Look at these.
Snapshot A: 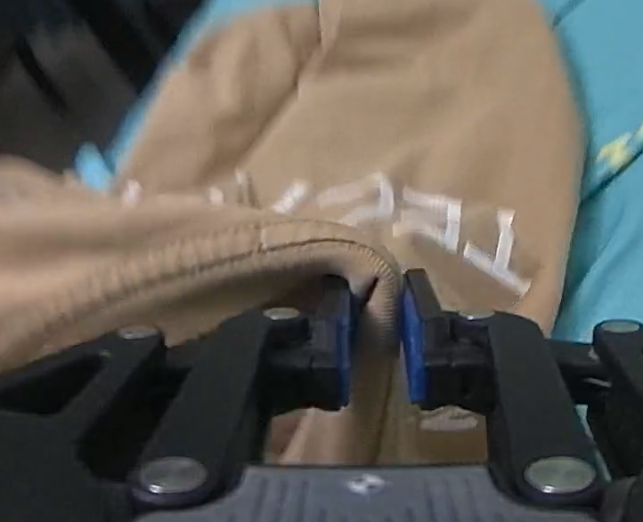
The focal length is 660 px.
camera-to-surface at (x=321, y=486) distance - 6 centimeters
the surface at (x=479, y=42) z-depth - 31 centimeters
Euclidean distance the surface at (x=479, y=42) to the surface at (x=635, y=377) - 27 centimeters
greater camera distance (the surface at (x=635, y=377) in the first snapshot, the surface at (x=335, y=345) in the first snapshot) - the surface at (x=335, y=345) in the first snapshot
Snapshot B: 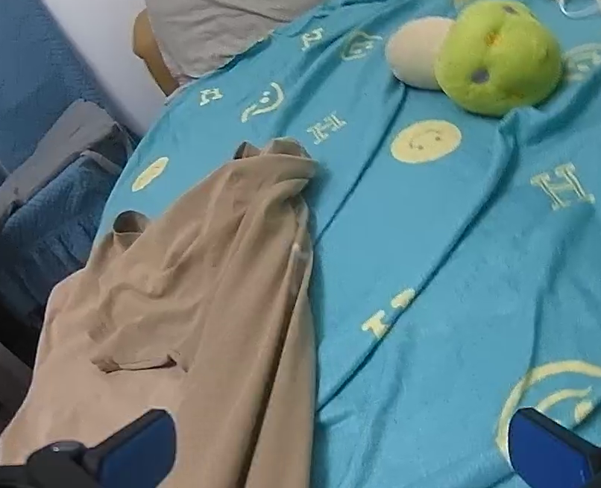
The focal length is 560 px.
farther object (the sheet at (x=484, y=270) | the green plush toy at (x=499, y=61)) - the green plush toy
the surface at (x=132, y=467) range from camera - 11 centimeters
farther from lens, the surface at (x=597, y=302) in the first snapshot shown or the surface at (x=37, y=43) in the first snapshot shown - the surface at (x=37, y=43) in the first snapshot shown
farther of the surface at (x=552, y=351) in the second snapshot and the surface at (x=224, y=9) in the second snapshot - the surface at (x=224, y=9) in the second snapshot
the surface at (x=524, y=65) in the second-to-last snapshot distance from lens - 31 centimeters
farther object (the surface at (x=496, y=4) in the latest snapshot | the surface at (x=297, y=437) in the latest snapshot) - the surface at (x=496, y=4) in the latest snapshot
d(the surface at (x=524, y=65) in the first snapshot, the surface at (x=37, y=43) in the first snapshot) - 136 centimeters
